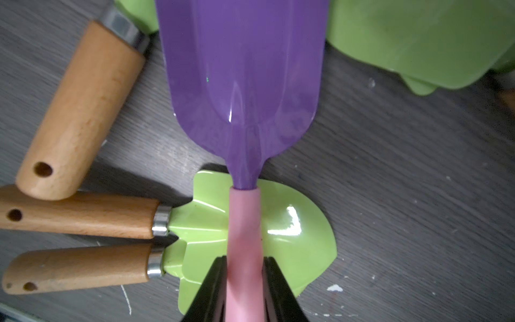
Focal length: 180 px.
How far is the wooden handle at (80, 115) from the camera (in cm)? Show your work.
True size ≈ 7.8 cm
Edge pixels: (39, 198), (119, 38)
Size in the image = √((119 − 39)² + (198 − 38)²) = 179 px
Distance = focal length × true size / size in the image = 180 × 7.8 / 179 = 7.8 cm
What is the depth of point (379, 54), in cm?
7.7
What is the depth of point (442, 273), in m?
0.120
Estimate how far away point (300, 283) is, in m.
0.117
